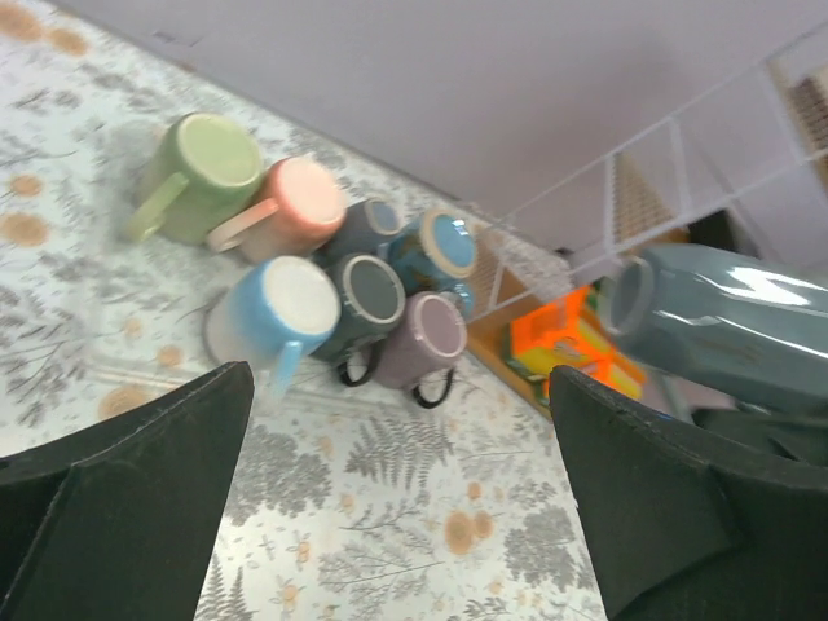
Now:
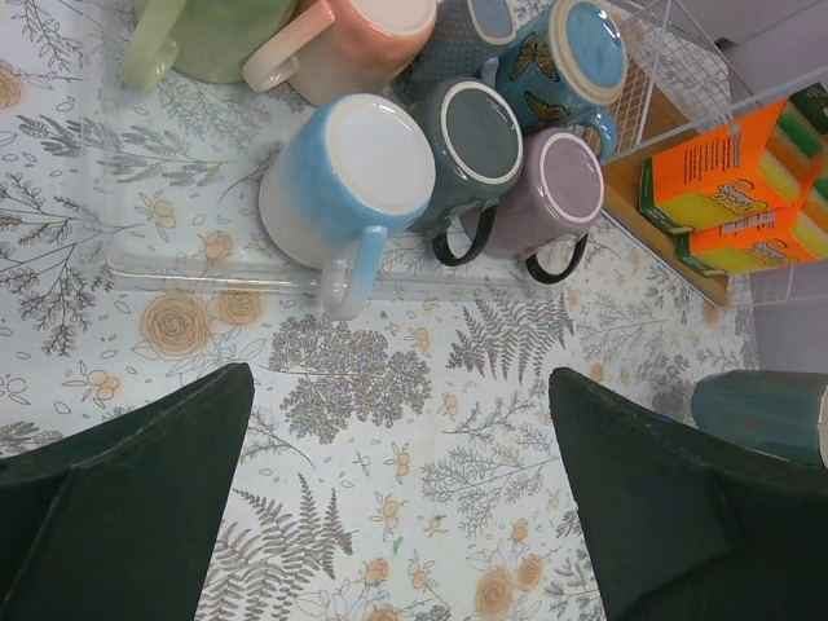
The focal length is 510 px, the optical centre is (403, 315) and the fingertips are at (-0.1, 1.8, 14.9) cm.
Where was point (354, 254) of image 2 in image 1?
[276, 363]
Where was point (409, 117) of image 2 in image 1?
[323, 273]
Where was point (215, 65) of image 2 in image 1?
[187, 232]
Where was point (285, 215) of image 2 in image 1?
[226, 334]
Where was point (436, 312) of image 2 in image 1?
[338, 425]
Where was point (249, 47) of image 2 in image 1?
[214, 222]
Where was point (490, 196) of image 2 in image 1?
[380, 332]
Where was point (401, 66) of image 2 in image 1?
[319, 243]
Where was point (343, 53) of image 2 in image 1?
[279, 232]
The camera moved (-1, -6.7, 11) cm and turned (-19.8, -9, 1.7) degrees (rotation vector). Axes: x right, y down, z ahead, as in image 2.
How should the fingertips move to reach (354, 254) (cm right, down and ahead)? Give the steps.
Same point in image 1: (276, 363)
Lens distortion: small
Corrected for the turn = (276, 363) rotated by (19.8, 9, -1.7) degrees = (356, 187)
Disparity in y = 187 - 254 = -67 px
Pixels from centre = 187 - 315 = -128 px
Depth = (focal length * move down - pixels from centre * move ahead) / disparity = (510 * (-6.7) - (-128) * 11) / (-67) = (-3417 - (-1408)) / (-67) = -2009 / (-67) = 30.0 cm
Right of the camera = (x - centre x) * depth / focal length = (354 - 403) * 30.0 / 510 = -2.9 cm
Down from the camera = (y - centre y) * depth / focal length = (254 - 315) * 30.0 / 510 = -3.6 cm
From the fingertips = (right, down, depth) - fingertips = (-2.9, -3.6, 30.0) - (-0.1, 1.8, 14.9) = (-2.8, -5.4, 15.1) cm
Would closing now pinch that exact spot? no
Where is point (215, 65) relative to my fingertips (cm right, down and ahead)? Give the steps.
Same point in image 1: (187, 232)
Lens distortion: small
Corrected for the turn = (187, 232) rotated by (19.8, 9, -1.7) degrees = (252, 49)
Disparity in x = 252 - 215 = 37 px
Pixels from centre = 252 - 403 = -151 px
Depth = (focal length * move right - pixels from centre * move ahead) / disparity = (510 * (-1) - (-151) * 11) / 37 = (-510 - (-1661)) / 37 = 1151 / 37 = 31.1 cm
Right of the camera ≈ -11.7 cm
Down from the camera ≈ -15.4 cm
From the fingertips = (right, down, depth) - fingertips = (-11.7, -15.4, 31.1) - (-0.1, 1.8, 14.9) = (-11.6, -17.2, 16.2) cm
Would closing now pinch that exact spot? no
